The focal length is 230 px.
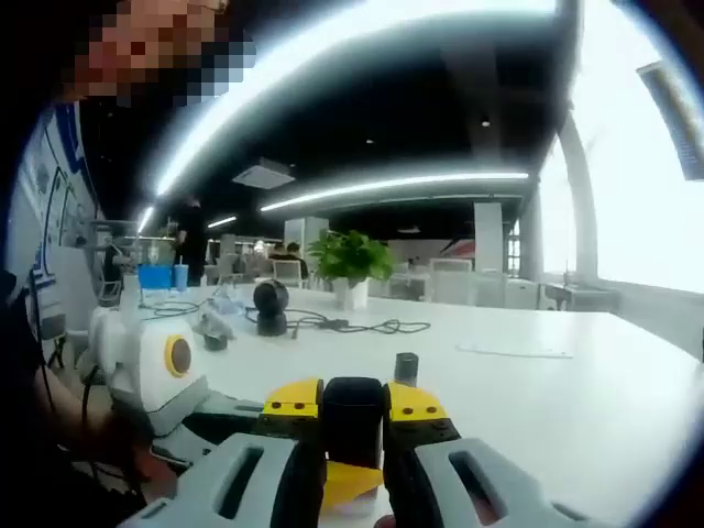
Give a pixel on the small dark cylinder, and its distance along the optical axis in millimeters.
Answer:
[406, 366], 252 millimeters

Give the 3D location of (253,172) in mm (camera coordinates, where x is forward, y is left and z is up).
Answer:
(3158, 1725, 1576)

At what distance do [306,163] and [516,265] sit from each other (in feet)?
15.045

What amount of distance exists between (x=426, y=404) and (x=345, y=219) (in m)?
5.045

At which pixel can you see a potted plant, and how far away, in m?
(352, 264), 0.863 m

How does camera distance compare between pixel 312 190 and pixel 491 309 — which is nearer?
pixel 491 309

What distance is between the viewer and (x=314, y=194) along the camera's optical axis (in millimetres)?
4196

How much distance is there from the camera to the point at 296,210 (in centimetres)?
470.3

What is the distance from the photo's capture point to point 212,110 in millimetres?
1759

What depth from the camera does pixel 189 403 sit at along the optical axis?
107 millimetres

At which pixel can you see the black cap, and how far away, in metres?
[352,424], 0.085 metres

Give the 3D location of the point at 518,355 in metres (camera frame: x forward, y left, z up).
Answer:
(0.403, -0.340, -0.183)

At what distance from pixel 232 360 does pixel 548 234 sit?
3.911 meters

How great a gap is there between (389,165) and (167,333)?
3.801 metres

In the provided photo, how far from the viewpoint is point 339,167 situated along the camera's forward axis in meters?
3.513

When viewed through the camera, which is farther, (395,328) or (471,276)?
(471,276)

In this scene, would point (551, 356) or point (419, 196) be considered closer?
point (551, 356)

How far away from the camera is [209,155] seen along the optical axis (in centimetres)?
269.6

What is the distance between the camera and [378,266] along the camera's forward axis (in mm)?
880

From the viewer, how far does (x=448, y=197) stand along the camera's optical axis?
425.6 centimetres
